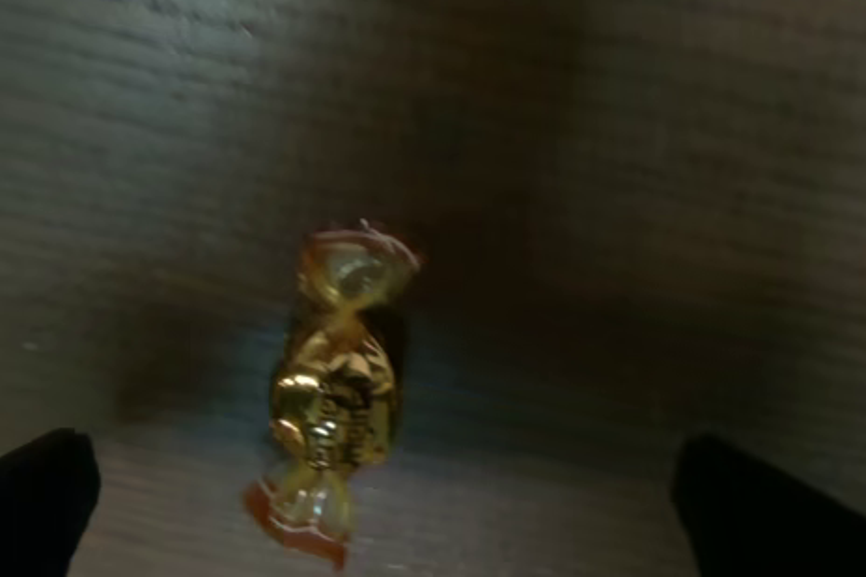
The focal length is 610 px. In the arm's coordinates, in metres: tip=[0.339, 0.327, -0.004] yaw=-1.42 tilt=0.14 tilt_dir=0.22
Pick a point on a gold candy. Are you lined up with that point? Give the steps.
Gold candy: at (333, 394)
Where the gripper would land: (403, 398)
Error right in the image ~ -0.011 m
Error up in the image ~ 0.010 m
Image right, in the arm's axes = (cos(yaw), sin(yaw)) = (cos(-1.42), sin(-1.42)) = (0.150, -0.989)
Image up, in the arm's axes = (-sin(yaw), cos(yaw)) = (0.989, 0.150)
Move = error right * image right + error up * image up = -0.011 * (0.150, -0.989) + 0.010 * (0.989, 0.150) = (0.008, 0.012) m
Target = tip + move = (0.339, 0.327) + (0.008, 0.012) = (0.347, 0.339) m
Distance to move = sqrt(0.008**2 + 0.012**2) = 0.014 m
Lined up (within 0.02 m)? 0.014 < 0.02, so yes
